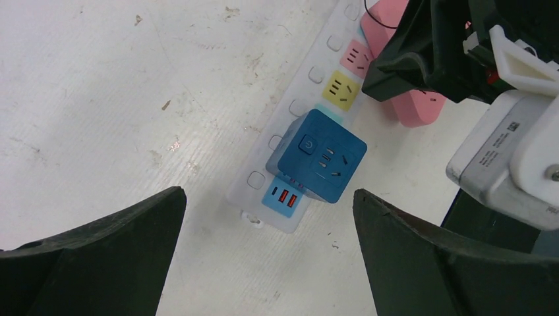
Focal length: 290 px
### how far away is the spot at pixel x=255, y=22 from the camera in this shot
It's roughly 316 millimeters from the lens.

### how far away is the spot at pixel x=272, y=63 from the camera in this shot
It's roughly 318 millimeters from the lens.

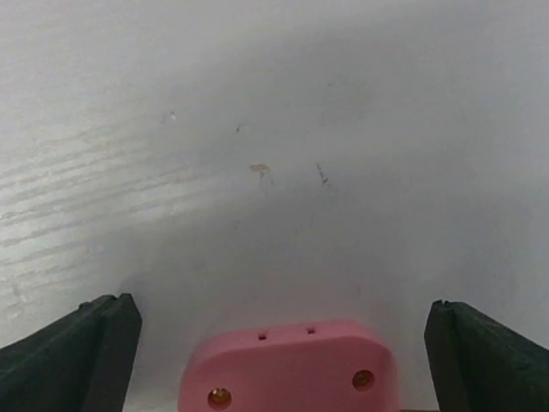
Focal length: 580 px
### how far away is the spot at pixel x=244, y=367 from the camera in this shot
It's roughly 139 millimeters from the lens.

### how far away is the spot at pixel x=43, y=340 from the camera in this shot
It's roughly 108 millimeters from the lens.

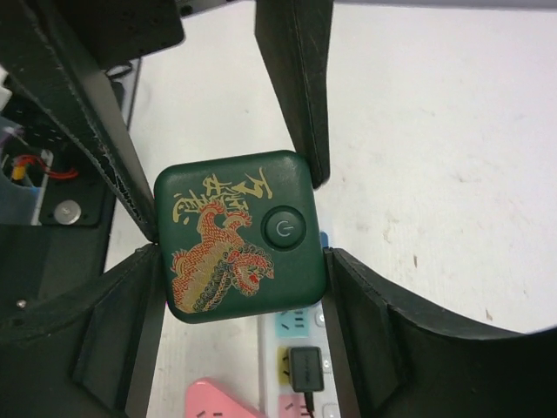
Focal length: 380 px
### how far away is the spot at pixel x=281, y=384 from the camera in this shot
It's roughly 350 millimeters from the lens.

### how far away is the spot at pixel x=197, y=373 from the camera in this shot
It's roughly 374 millimeters from the lens.

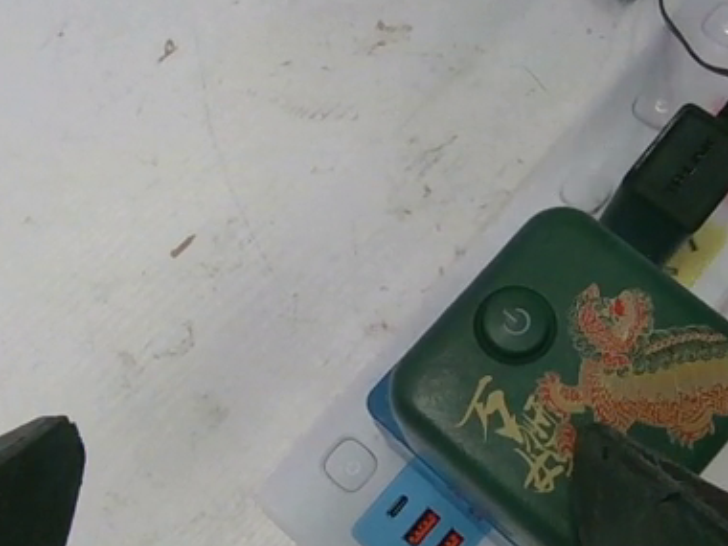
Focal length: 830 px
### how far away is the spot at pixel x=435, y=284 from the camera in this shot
It's roughly 321 millimeters from the lens.

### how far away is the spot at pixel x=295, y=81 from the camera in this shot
It's roughly 357 millimeters from the lens.

